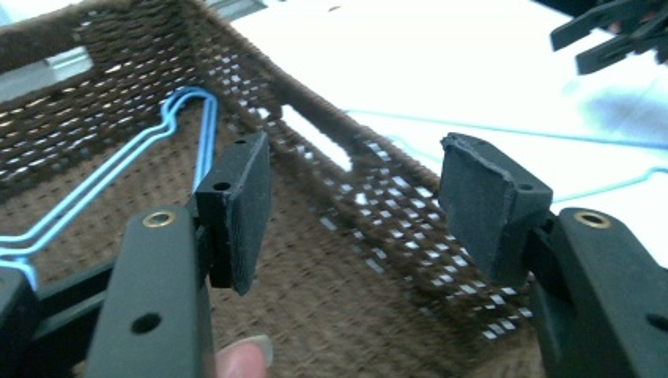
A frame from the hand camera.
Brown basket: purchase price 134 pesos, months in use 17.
Estimate depth: point (355, 189). (Unit: inches) No need to be exact.
Approximately 10 inches.
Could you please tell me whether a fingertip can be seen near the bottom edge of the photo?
Yes, it can.
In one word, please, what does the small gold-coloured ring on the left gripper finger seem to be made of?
Metal
What distance is point (141, 51) from the camera at in inches? No need to be exact.
Approximately 12 inches.
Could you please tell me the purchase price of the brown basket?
The brown basket's purchase price was 134 pesos.
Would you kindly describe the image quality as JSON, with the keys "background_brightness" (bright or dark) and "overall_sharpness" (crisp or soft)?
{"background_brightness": "bright", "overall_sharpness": "soft"}
Estimate depth: point (300, 145). (Unit: inches) No need to be exact.
Approximately 11 inches.
Nearer to camera: point (279, 49), or the basket wall at (378, 181)?
The basket wall at (378, 181).
